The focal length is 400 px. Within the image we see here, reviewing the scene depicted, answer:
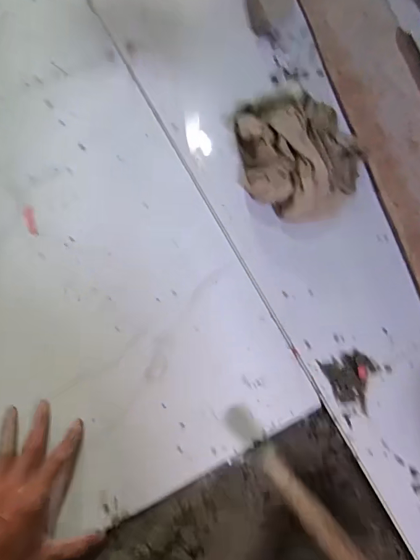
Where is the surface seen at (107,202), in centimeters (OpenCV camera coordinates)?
(-14.2, -10.8, 56.2)

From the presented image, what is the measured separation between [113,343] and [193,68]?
44.6cm

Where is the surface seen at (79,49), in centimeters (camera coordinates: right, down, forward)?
(-20.4, -36.3, 63.6)

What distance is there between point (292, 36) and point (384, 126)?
215 mm

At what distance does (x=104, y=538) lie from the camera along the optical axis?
0.431 meters

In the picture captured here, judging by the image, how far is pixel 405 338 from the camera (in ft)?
1.673

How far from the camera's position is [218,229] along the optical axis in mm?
547

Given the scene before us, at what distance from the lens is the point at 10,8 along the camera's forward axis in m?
0.661

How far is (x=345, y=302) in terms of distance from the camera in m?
0.518

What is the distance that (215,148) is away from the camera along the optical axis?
582 millimetres

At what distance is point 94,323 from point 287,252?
0.863 ft

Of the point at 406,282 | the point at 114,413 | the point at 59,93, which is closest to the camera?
the point at 114,413

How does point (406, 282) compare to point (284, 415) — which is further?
point (406, 282)

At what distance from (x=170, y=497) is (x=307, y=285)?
0.984 feet

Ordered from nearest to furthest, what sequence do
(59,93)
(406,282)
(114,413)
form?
1. (114,413)
2. (406,282)
3. (59,93)

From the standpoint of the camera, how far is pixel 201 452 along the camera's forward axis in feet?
1.517

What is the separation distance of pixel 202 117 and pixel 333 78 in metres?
0.215

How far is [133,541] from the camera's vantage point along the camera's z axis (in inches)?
17.35

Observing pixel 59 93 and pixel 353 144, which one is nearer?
pixel 353 144

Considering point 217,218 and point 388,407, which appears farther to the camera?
point 217,218

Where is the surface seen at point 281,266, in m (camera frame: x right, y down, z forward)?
(0.093, -0.018, 0.530)

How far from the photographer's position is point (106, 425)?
18.40 inches

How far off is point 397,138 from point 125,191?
0.406m
